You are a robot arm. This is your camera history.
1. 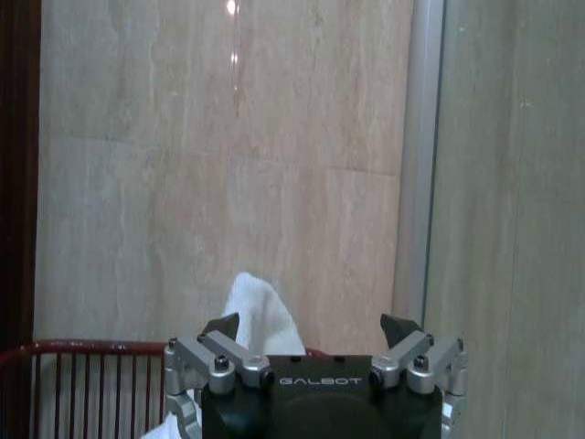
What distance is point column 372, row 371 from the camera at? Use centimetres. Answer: 12.6 centimeters
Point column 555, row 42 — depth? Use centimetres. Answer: 48.4 centimeters
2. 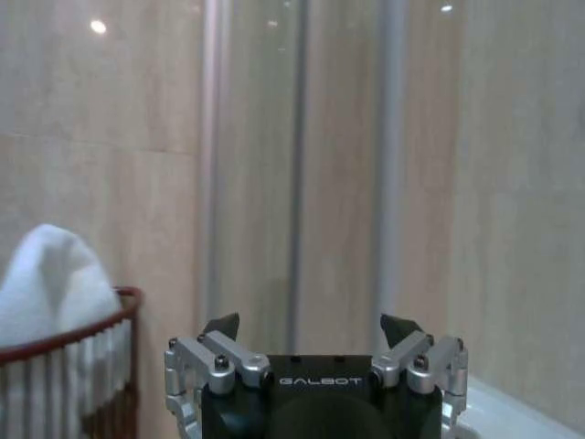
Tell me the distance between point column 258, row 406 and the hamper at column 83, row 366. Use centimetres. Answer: 41.3 centimeters
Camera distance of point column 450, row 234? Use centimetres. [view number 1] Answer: 45.7 centimeters
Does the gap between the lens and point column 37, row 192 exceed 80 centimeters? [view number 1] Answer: no
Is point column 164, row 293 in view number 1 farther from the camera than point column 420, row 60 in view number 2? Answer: no
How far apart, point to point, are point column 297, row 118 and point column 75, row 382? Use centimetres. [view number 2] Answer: 56.2 centimeters
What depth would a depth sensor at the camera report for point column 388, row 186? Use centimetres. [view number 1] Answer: 45.9 centimeters
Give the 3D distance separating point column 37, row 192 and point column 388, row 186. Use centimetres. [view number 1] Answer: 48.2 centimeters
